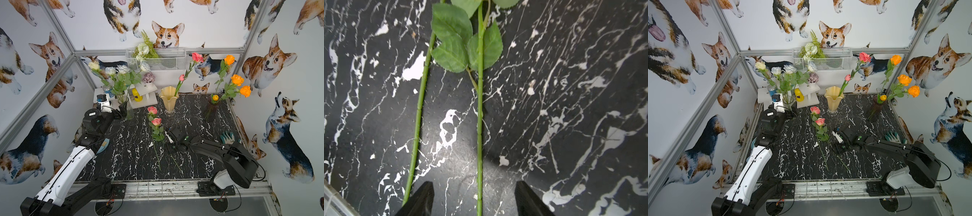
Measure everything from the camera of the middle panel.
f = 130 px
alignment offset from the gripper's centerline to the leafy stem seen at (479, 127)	4 mm right and 13 mm up
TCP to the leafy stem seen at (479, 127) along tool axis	57 mm
